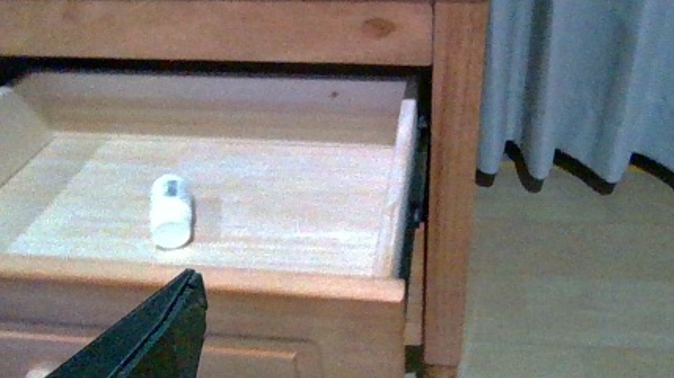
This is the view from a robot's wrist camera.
| the bottle aperture needed | 1.1 inches |
| the bottle seen at (173, 210) / the drawer seen at (296, 352) distance | 5.8 inches |
| depth order the drawer vs the bottle - farther | the bottle |
